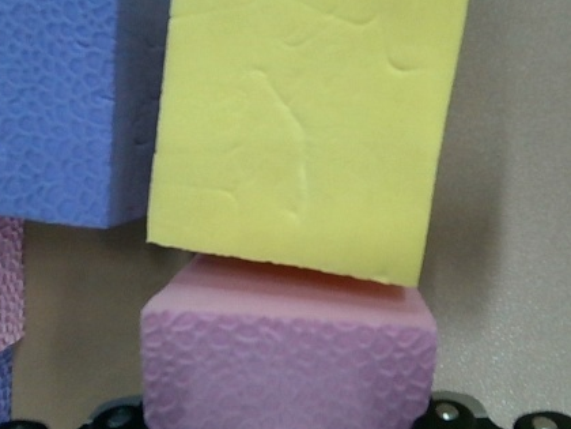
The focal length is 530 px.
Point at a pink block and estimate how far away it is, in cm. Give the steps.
Location: (287, 383)
Opposite edges: (143, 375), (431, 375)
Apparent span = 431 − 143 = 288 px
Actual span ≈ 5.9 cm
Depth = focal length × actual span ÷ apparent span = 530 × 5.9 ÷ 288 = 10.9 cm
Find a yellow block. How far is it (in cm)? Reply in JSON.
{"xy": [306, 119], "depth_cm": 10.8}
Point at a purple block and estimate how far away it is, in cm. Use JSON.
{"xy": [15, 91], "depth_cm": 11.5}
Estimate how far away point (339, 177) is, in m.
0.108
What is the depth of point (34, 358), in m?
0.188
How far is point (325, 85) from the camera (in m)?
0.107
